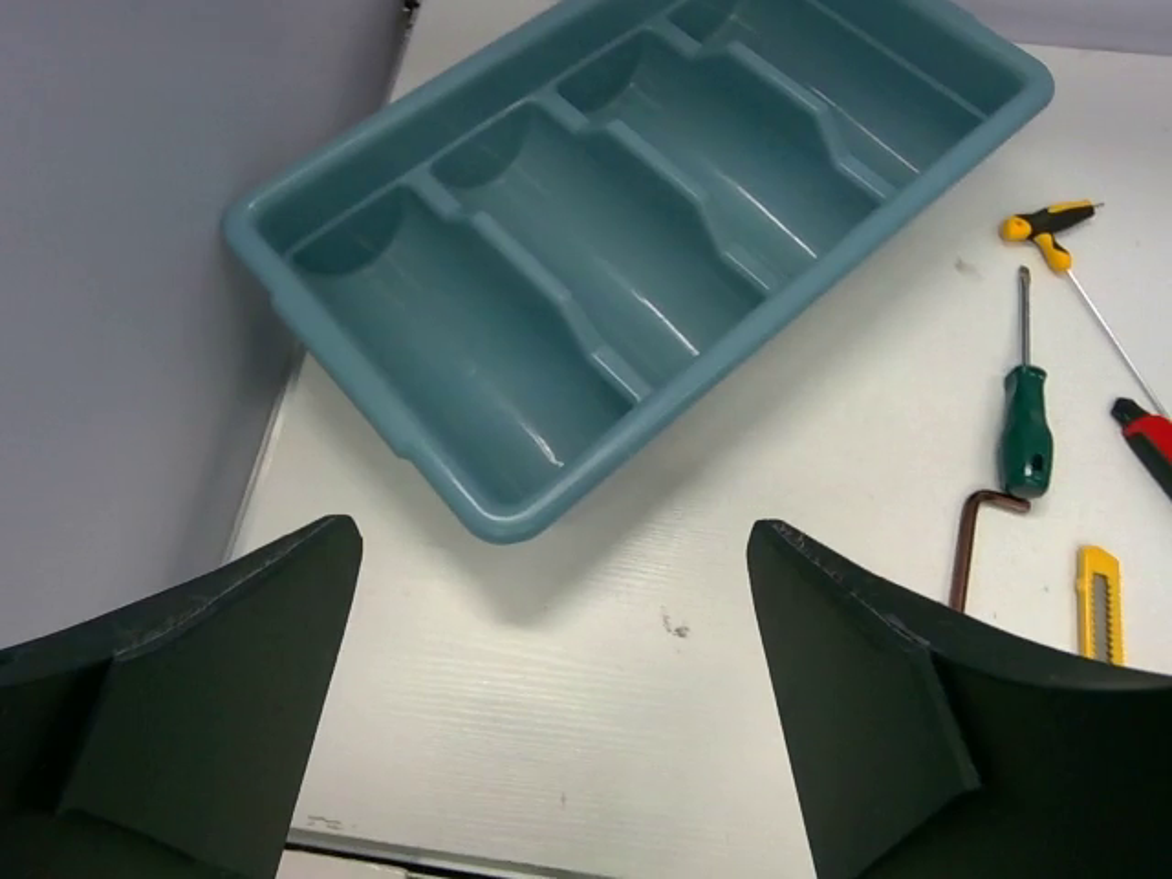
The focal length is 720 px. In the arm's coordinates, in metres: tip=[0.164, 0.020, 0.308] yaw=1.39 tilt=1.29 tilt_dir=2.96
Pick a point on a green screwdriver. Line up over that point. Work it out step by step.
Green screwdriver: at (1028, 440)
Going straight down, the gripper lands at: (574, 679)
Offset right in the picture ≈ 0.290 m
Offset up in the picture ≈ 0.143 m
Picture right, in the arm's axes = (cos(yaw), sin(yaw)) = (cos(1.39), sin(1.39)) = (0.180, 0.984)
Picture up, in the arm's axes = (-sin(yaw), cos(yaw)) = (-0.984, 0.180)
Move = offset right × picture right + offset up × picture up = 0.290 × (0.180, 0.984) + 0.143 × (-0.984, 0.180) = (-0.089, 0.311) m
Goal = tip + move = (0.164, 0.020) + (-0.089, 0.311) = (0.075, 0.331) m
Length of the move = √((-0.089)² + 0.311²) = 0.323 m
Lined up before moving (within 0.02 m)? 0.323 ≥ 0.02, so no
